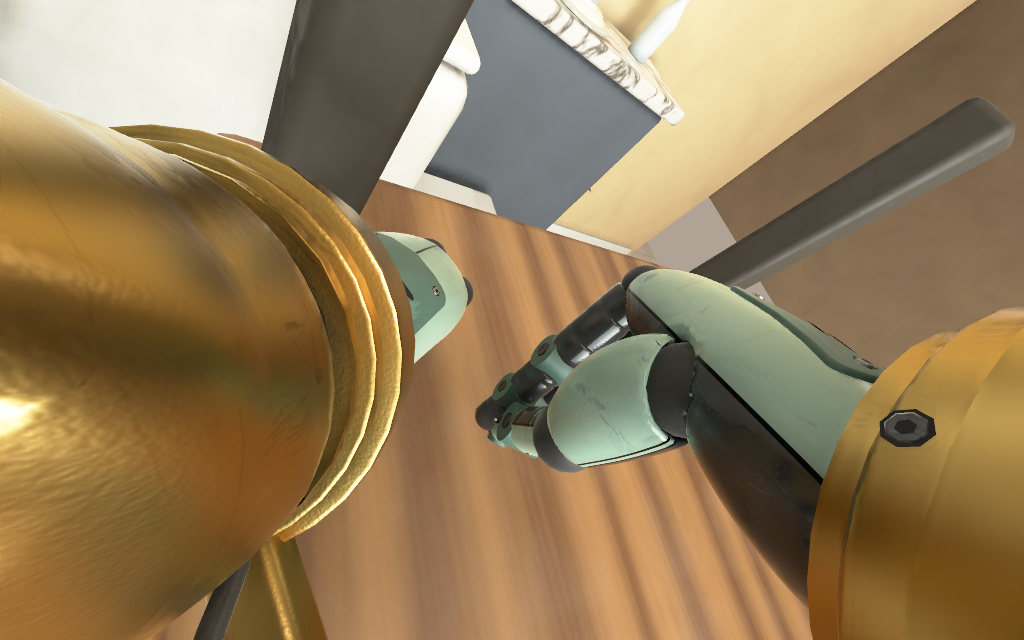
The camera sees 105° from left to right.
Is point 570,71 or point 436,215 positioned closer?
point 436,215

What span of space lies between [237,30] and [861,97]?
5.506 meters

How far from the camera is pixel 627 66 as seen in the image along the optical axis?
1.041 m

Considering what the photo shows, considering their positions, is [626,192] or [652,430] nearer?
[652,430]

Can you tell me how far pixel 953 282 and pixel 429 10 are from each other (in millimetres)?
5093

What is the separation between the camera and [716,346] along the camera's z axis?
0.069 meters

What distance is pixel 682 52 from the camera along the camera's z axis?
4.437 feet

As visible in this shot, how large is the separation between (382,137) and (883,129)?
216.75 inches

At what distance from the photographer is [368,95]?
165 millimetres

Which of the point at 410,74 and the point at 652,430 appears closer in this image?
the point at 652,430

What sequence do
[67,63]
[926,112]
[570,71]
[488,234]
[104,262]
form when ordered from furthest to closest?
[926,112]
[570,71]
[67,63]
[488,234]
[104,262]

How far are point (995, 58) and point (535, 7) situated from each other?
5.001 m

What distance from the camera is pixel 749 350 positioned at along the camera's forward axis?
0.064 meters

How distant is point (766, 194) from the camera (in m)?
4.591

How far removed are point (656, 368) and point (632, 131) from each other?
4.598 feet

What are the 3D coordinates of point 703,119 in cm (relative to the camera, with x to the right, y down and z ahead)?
(80.9, -84.7, 165.9)

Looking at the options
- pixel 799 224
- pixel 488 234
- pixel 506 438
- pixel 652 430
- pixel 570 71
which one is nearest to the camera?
pixel 652 430

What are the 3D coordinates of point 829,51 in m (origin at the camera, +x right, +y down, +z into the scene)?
(1.224, -1.035, 1.514)

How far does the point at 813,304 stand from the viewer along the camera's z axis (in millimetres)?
4177

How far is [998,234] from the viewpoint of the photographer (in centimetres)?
325.8

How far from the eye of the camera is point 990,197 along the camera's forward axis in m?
3.305

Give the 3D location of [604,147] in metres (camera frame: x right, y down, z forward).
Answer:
(0.308, -0.575, 1.309)

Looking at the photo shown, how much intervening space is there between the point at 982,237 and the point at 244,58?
5177mm
